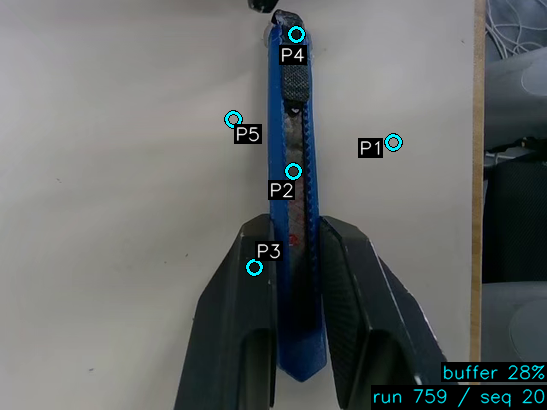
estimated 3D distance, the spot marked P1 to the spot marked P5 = 0.056 metres
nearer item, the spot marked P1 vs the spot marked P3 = the spot marked P3
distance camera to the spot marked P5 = 0.107 metres
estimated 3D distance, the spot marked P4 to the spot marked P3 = 0.084 metres
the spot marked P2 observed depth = 0.099 metres
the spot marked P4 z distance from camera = 0.113 metres
